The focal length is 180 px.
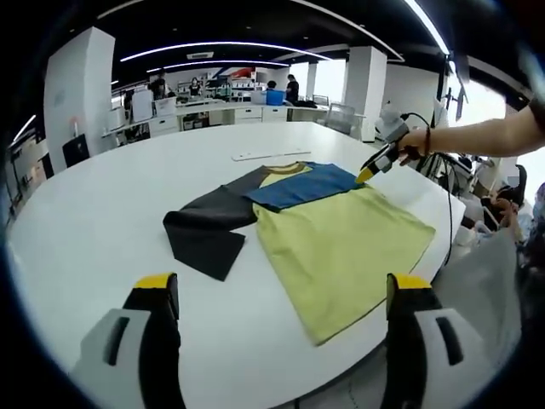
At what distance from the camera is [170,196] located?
0.372 metres

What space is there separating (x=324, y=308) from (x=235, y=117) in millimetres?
2430

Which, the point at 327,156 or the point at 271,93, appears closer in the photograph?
the point at 327,156

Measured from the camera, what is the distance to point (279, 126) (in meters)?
1.032

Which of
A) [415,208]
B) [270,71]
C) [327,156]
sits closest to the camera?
[415,208]

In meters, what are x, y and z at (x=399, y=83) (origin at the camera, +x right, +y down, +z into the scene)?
(3.216, -3.177, 3.258)

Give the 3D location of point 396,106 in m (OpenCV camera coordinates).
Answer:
(3.144, -2.574, 3.635)

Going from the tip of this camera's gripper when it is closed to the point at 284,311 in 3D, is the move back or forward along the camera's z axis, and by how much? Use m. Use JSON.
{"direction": "forward", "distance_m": 0.066}

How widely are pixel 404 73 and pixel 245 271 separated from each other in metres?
5.599

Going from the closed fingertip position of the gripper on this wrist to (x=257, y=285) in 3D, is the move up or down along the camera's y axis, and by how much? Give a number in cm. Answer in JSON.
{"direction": "down", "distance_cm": 6.0}

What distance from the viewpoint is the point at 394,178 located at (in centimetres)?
54.4

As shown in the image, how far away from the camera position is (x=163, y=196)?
0.369 meters

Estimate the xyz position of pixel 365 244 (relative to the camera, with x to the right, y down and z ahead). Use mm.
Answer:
(150, 76, 286)

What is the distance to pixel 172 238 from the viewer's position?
0.255 meters

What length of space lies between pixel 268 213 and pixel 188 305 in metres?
0.209

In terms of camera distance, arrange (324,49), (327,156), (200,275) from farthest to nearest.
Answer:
(324,49) > (327,156) > (200,275)

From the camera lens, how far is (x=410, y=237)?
301 millimetres

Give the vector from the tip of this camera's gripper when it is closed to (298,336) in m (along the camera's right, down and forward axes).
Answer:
(0.023, 0.104, 0.038)

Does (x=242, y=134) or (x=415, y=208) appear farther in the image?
(x=242, y=134)

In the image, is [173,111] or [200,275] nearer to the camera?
[200,275]

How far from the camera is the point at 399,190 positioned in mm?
472

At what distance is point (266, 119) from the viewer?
2.396 m

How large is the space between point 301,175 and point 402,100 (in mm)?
5070

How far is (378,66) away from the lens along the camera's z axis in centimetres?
301.0

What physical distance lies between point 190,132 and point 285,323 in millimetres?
1045

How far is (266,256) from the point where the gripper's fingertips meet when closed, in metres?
0.142

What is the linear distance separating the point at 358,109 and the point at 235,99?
3.570 m
